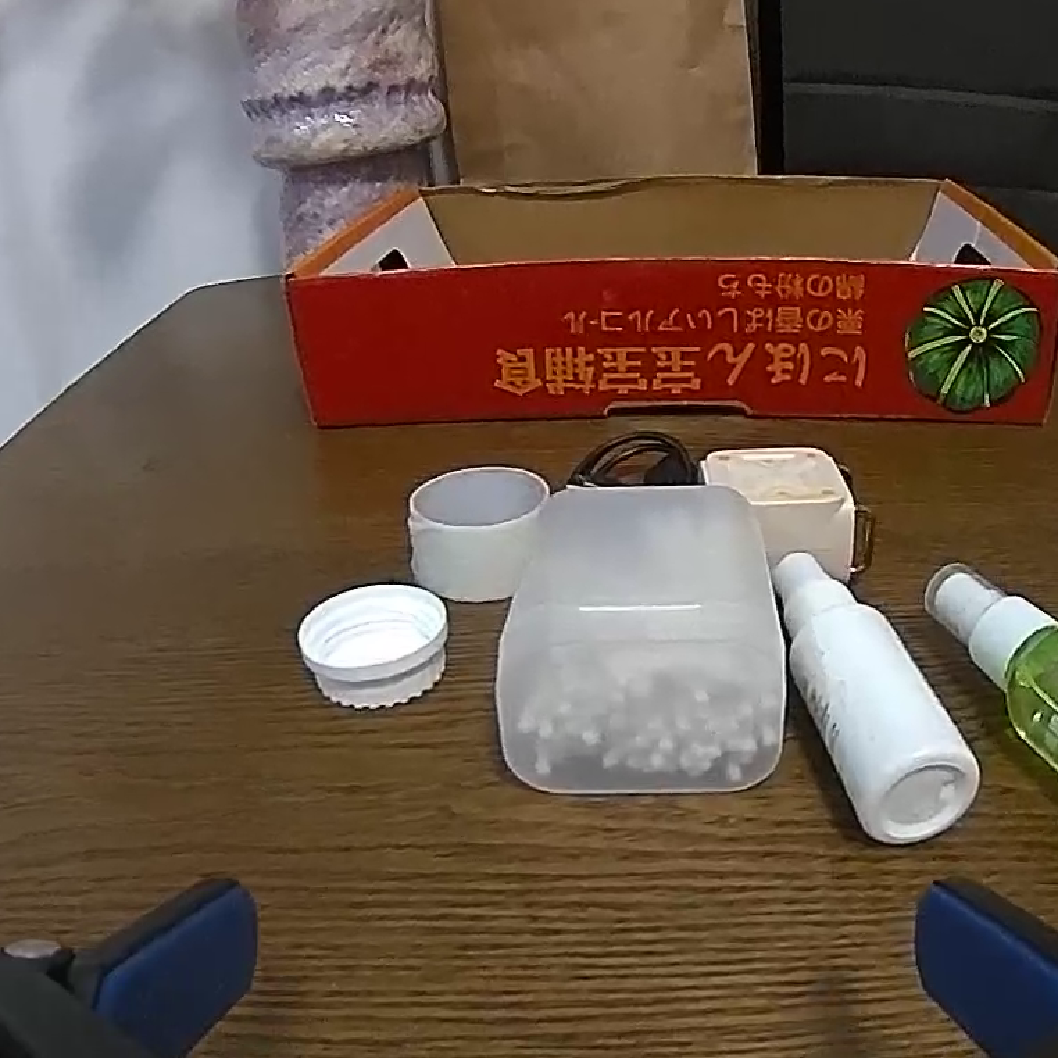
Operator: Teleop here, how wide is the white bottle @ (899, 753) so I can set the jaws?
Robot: 0.027 meters
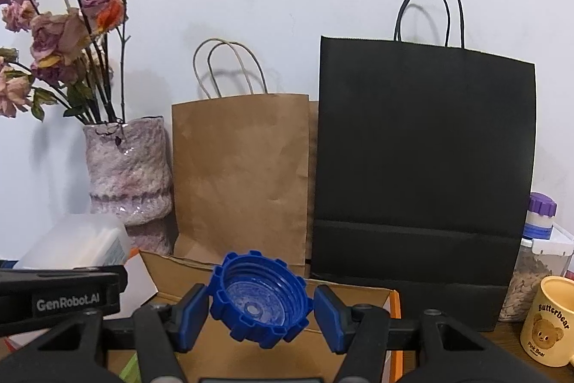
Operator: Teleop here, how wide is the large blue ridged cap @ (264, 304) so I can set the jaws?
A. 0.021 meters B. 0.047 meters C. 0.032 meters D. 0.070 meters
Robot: B. 0.047 meters
